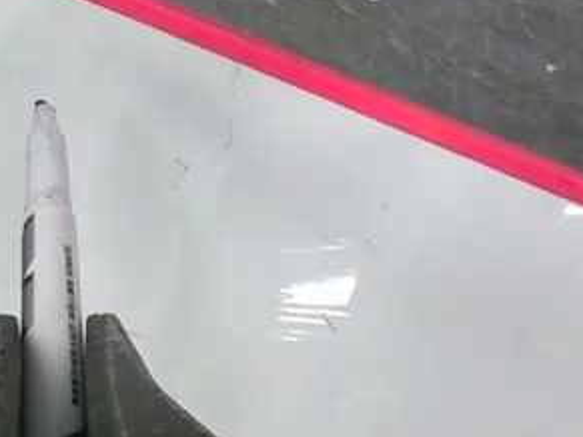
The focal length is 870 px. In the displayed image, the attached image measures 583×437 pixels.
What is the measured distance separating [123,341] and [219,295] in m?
0.10

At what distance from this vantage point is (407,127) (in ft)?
0.68

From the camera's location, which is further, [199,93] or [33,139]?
[199,93]

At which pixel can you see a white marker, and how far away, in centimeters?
[51,251], 14.2 centimeters

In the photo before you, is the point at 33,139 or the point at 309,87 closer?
the point at 33,139

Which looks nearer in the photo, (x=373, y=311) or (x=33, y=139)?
(x=33, y=139)

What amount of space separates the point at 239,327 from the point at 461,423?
59mm

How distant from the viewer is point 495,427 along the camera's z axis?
23.2 centimetres

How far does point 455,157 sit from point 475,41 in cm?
29.5

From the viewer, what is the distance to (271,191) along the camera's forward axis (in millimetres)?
215

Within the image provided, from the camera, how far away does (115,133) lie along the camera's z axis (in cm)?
21.3

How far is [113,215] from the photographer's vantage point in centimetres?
22.2

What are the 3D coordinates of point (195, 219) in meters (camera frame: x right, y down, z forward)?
(-0.025, 0.000, 0.219)

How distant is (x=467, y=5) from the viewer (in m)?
0.49

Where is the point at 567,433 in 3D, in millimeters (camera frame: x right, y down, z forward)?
(64, 52, 231)

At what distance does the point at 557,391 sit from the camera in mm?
227

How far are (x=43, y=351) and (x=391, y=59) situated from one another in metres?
0.37

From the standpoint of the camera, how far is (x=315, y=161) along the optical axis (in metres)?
0.21
